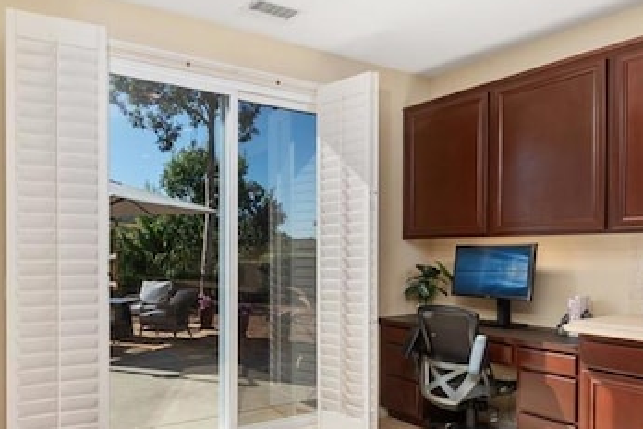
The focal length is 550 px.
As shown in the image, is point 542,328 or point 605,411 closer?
point 605,411

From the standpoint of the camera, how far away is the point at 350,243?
12.5 ft

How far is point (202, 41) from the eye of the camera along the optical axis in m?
3.58

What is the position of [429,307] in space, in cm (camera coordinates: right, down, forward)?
(67, 59, 345)

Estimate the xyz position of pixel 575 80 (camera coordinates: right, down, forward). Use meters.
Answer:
(1.47, -0.76, 3.45)

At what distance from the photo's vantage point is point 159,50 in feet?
11.0

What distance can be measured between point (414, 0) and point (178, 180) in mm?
1750

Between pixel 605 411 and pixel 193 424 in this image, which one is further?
pixel 193 424

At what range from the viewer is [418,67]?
4559 millimetres

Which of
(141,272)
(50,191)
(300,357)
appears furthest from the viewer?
(300,357)

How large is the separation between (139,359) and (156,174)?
1.15 metres

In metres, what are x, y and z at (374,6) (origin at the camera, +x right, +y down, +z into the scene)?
(0.30, -1.20, 3.45)

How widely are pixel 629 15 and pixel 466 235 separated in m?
1.60

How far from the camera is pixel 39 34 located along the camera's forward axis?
274cm

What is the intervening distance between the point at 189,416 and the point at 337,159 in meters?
2.03

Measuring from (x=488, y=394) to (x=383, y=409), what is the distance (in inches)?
44.1

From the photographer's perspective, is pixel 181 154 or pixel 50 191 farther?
pixel 181 154

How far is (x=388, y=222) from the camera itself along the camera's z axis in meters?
4.45

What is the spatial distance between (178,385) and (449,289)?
7.24 ft

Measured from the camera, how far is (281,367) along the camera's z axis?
389 cm

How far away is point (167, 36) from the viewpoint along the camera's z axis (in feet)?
11.3

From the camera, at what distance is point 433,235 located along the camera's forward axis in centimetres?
424

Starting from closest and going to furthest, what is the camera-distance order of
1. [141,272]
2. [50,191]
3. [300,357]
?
[50,191], [141,272], [300,357]
